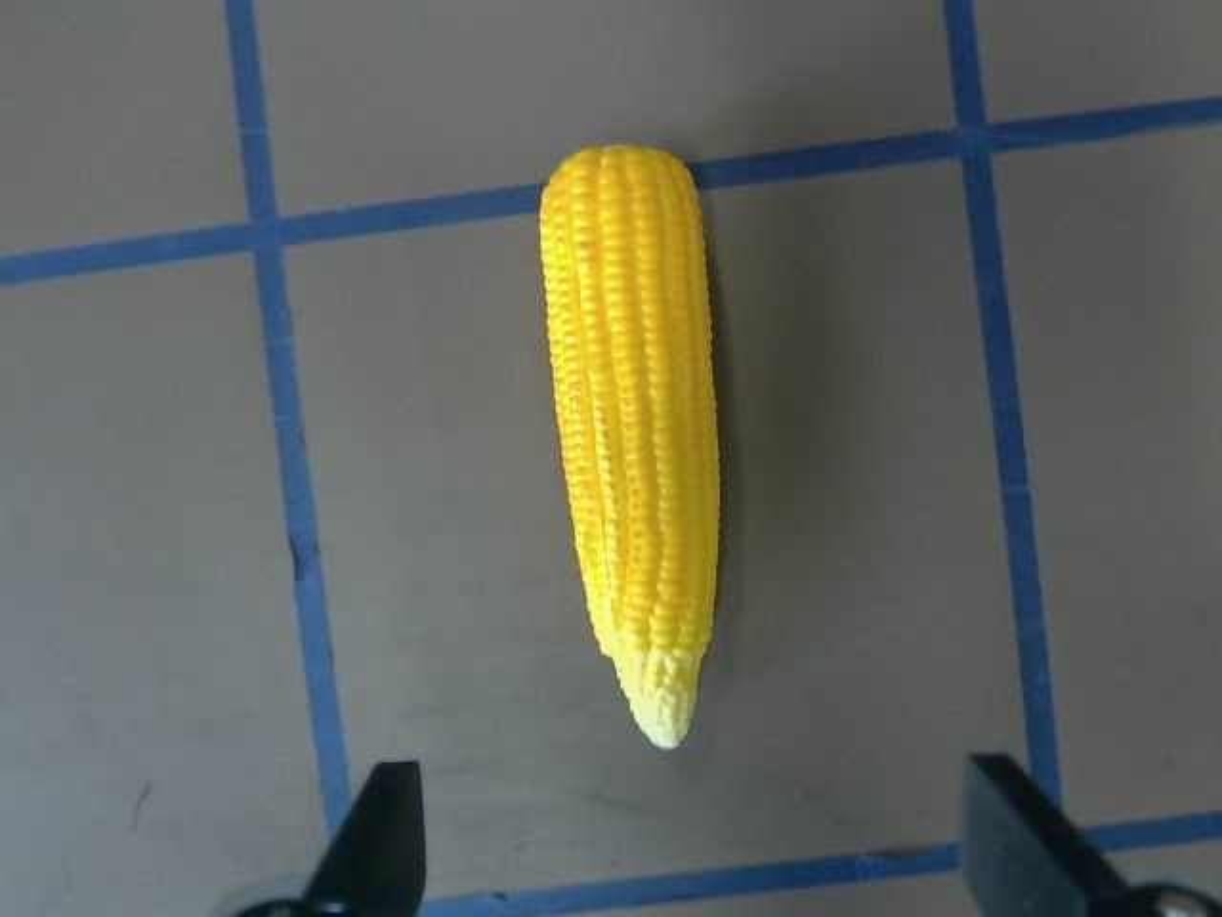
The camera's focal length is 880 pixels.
<question>100 mm: is the corn wider than that?
A: No
B: Yes</question>
<answer>A</answer>
<question>Next: overall length of the corn.
A: 89 mm
B: 183 mm</question>
<answer>B</answer>
<question>Estimate depth: the corn.
A: 166 mm
B: 389 mm
C: 254 mm</question>
<answer>C</answer>
